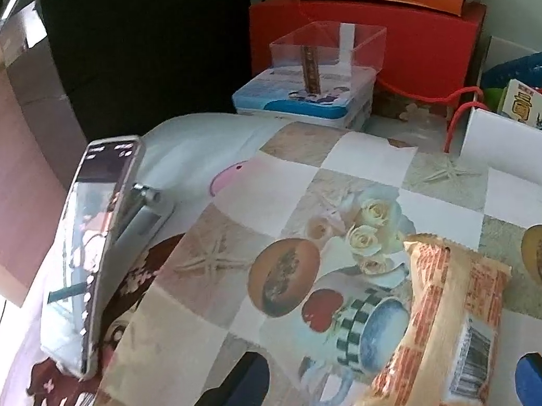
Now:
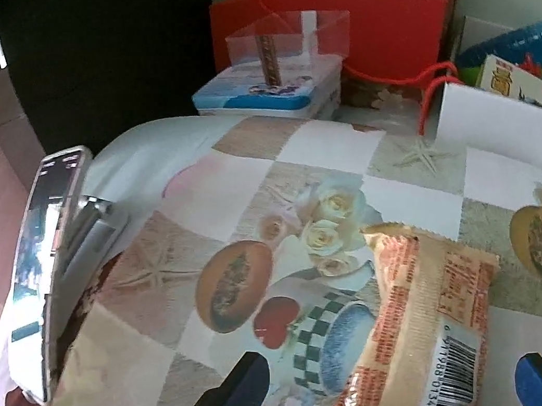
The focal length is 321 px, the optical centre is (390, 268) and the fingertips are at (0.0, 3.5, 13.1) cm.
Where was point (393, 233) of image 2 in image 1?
[429, 242]
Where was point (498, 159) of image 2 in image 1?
[515, 180]
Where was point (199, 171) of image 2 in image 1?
[250, 171]
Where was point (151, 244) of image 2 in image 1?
[206, 234]
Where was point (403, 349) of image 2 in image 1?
[437, 335]
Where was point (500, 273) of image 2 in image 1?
[511, 281]
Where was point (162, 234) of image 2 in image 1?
[216, 225]
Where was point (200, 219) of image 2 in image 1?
[251, 214]
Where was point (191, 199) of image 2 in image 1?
[243, 196]
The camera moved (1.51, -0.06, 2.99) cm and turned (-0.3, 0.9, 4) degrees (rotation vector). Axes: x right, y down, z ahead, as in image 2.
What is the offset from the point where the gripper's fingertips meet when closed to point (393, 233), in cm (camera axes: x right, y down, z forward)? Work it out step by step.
In image 1: (429, 242)
Lens distortion: small
Without the rotation = (429, 242) rotated by (0.3, -0.9, -4) degrees = (422, 238)
Shift in x = 422 - 393 = 29 px
Pixels from centre = 422 - 390 = 32 px
Depth = (focal length · move right - pixels from centre · move ahead) / shift = (321 · 1.51 - 32 · 2.99) / 29 = (484.71 - 95.68) / 29 = 389.03 / 29 = 13.4 cm
Right of the camera = (x - centre x) · depth / focal length = (393 - 390) · 13.4 / 321 = 0.1 cm
Down from the camera = (y - centre y) · depth / focal length = (233 - 268) · 13.4 / 321 = -1.5 cm
Offset = (right, down, depth) - fingertips = (0.1, -1.5, 13.4) - (0.0, 3.5, 13.1) = (0.1, -5.0, 0.3) cm
If I closed now, would that point be between the fingertips? no
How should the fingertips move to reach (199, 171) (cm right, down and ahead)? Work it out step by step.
In image 1: (250, 171)
Lens distortion: too large to triangulate
Depth ≈ 17.7 cm
Right of the camera ≈ -12.5 cm
Down from the camera ≈ -6.4 cm
Offset = (right, down, depth) - fingertips = (-12.5, -6.4, 17.7) - (0.0, 3.5, 13.1) = (-12.5, -9.9, 4.6) cm
If I closed now, would that point be between the fingertips? no
